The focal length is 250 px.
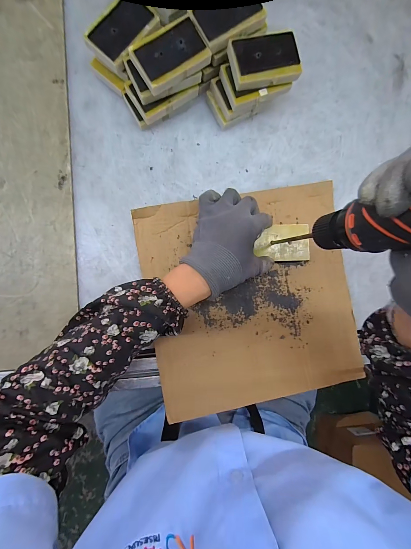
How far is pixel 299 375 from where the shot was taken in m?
0.363

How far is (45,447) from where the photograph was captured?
207 mm

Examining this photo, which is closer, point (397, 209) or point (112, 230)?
point (397, 209)

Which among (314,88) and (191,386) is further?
(314,88)

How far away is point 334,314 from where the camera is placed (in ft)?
1.213

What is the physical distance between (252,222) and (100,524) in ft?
0.957

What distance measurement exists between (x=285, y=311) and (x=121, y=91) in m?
0.372

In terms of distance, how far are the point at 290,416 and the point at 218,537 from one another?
0.329 metres

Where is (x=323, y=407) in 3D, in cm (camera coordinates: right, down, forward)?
(53.7, 60.2, 115.2)

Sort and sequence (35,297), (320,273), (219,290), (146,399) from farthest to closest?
(146,399)
(320,273)
(35,297)
(219,290)

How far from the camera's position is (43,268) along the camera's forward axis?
33.6 centimetres

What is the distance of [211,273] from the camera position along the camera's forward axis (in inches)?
10.71

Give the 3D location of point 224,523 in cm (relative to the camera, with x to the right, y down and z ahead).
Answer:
(1.4, 17.9, 18.2)

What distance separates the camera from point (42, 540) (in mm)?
160

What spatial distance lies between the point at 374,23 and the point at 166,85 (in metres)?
0.359

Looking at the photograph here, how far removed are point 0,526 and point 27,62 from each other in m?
0.484

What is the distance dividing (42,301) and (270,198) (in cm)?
34.4

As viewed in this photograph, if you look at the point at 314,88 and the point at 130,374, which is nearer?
the point at 130,374

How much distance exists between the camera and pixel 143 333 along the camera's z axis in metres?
0.256

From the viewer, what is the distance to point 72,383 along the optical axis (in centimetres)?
22.8

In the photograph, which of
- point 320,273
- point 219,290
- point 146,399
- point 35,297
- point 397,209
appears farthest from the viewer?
point 146,399

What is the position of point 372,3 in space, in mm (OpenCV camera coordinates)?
(255, -413, 388)

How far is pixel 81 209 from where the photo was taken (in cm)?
34.4
